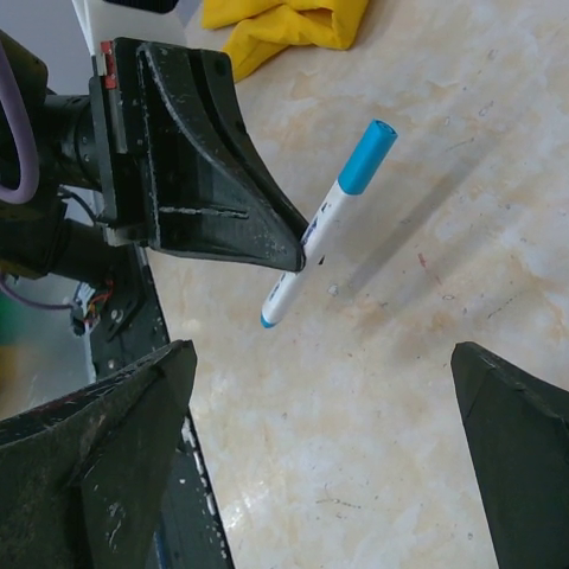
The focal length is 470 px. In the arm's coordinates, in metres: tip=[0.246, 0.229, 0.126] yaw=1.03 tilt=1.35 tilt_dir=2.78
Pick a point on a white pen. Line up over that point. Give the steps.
White pen: pixel (379, 136)
Where the gripper would land: (469, 402)
Error right in the picture ~ 0.018 m, after correcting for the viewing angle (in raw pixels, the point is left of the landing spot)
Error up in the picture ~ 0.085 m
Picture right, in the arm's axes = (cos(yaw), sin(yaw)) = (cos(1.03), sin(1.03)) = (0.515, 0.857)
Picture up, in the arm's axes = (-sin(yaw), cos(yaw)) = (-0.857, 0.515)
Move = error right * picture right + error up * picture up = 0.018 * (0.515, 0.857) + 0.085 * (-0.857, 0.515) = (-0.064, 0.059) m
New position = tip + move = (0.246, 0.229) + (-0.064, 0.059) = (0.182, 0.288) m
Length of the move = sqrt((-0.064)**2 + 0.059**2) = 0.087 m
Lined up to begin with (within 0.02 m)? 0.087 >= 0.02, so no
